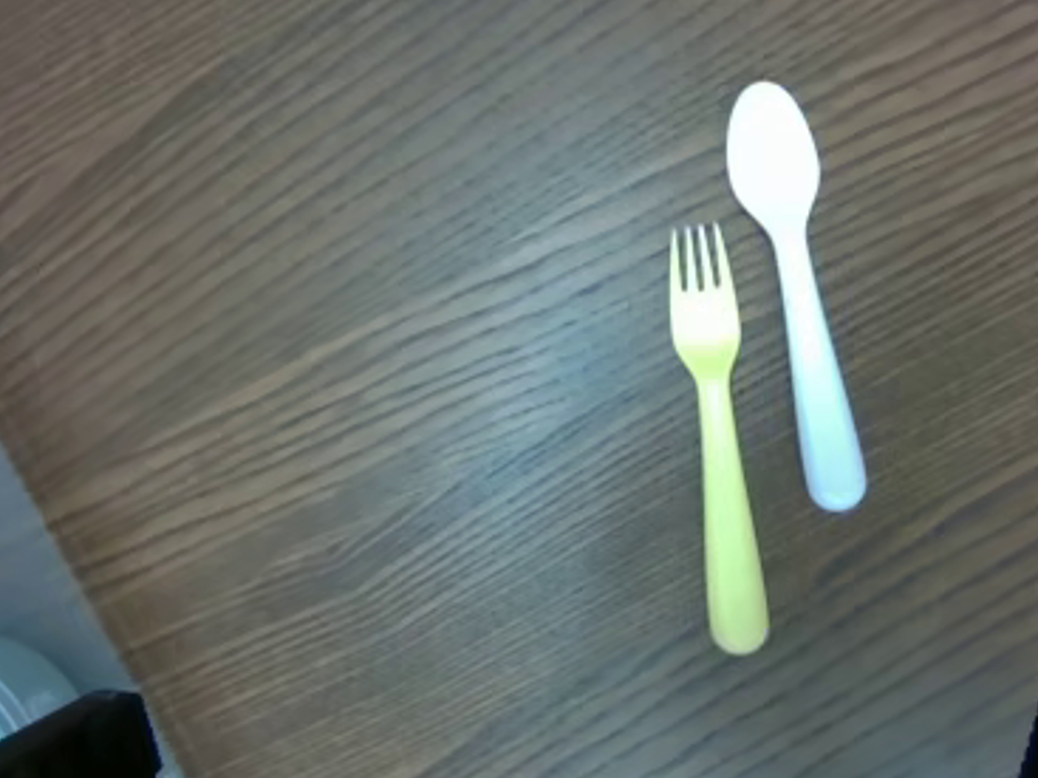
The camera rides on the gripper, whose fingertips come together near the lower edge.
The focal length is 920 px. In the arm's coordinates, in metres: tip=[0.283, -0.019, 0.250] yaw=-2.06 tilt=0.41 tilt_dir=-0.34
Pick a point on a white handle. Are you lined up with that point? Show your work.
White handle: pixel (824, 414)
Going straight down, the gripper lands at: (621, 485)
Offset right in the picture ≈ 0.076 m
Offset up in the picture ≈ 0.028 m
Picture right, in the arm's axes = (cos(yaw), sin(yaw)) = (cos(-2.06), sin(-2.06)) = (-0.470, -0.883)
Picture up, in the arm's axes = (-sin(yaw), cos(yaw)) = (0.883, -0.470)
Move = offset right * picture right + offset up * picture up = 0.076 * (-0.470, -0.883) + 0.028 * (0.883, -0.470) = (-0.011, -0.080) m
Goal = tip + move = (0.283, -0.019) + (-0.011, -0.080) = (0.272, -0.099) m
Length of the move = sqrt((-0.011)^2 + (-0.080)^2) = 0.081 m
Lined up (within 0.02 m)? 0.081 >= 0.02, so no
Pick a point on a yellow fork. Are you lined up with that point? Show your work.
Yellow fork: pixel (705, 312)
Going straight down, the gripper lands at: (621, 485)
Offset right in the picture ≈ 0.031 m
Offset up in the picture ≈ 0.067 m
Picture right, in the arm's axes = (cos(yaw), sin(yaw)) = (cos(-2.06), sin(-2.06)) = (-0.470, -0.883)
Picture up, in the arm's axes = (-sin(yaw), cos(yaw)) = (0.883, -0.470)
Move = offset right * picture right + offset up * picture up = 0.031 * (-0.470, -0.883) + 0.067 * (0.883, -0.470) = (0.045, -0.059) m
Goal = tip + move = (0.283, -0.019) + (0.045, -0.059) = (0.328, -0.078) m
Length of the move = sqrt(0.045^2 + (-0.059)^2) = 0.074 m
Lined up (within 0.02 m)? 0.074 >= 0.02, so no
